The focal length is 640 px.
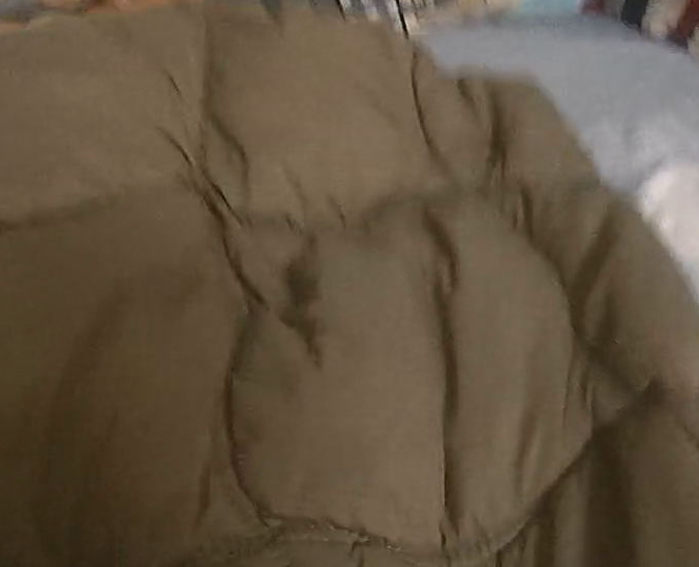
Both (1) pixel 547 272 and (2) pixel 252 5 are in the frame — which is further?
(2) pixel 252 5

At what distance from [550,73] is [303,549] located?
53.7 centimetres

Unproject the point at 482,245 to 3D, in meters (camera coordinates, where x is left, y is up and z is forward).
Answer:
(-0.035, 0.011, 0.165)

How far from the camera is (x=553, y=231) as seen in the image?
0.183 meters

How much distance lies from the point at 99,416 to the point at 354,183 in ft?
0.313

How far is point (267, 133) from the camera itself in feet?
0.561

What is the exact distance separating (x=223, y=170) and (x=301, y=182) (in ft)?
0.067

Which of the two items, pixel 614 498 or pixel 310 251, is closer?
pixel 614 498

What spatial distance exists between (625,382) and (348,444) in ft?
0.233

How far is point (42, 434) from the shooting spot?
108 millimetres

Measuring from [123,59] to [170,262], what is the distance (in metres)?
0.075

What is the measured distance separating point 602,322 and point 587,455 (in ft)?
0.132

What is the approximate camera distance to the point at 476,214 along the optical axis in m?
0.178

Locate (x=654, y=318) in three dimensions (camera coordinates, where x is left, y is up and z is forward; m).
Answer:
(-0.079, -0.005, 0.154)

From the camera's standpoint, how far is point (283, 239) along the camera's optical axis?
0.521ft

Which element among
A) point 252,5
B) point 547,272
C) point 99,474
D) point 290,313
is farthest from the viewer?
point 252,5

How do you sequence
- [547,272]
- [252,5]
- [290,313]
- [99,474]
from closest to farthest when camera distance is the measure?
[99,474] → [290,313] → [547,272] → [252,5]

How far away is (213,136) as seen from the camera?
6.63 inches

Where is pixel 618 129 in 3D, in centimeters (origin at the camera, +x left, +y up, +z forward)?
(-19.6, 12.4, 43.4)

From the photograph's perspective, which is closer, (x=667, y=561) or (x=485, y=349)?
(x=667, y=561)

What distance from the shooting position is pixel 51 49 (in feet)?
0.554

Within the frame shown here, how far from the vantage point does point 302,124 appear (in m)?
0.175

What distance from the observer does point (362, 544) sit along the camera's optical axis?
10.8 cm
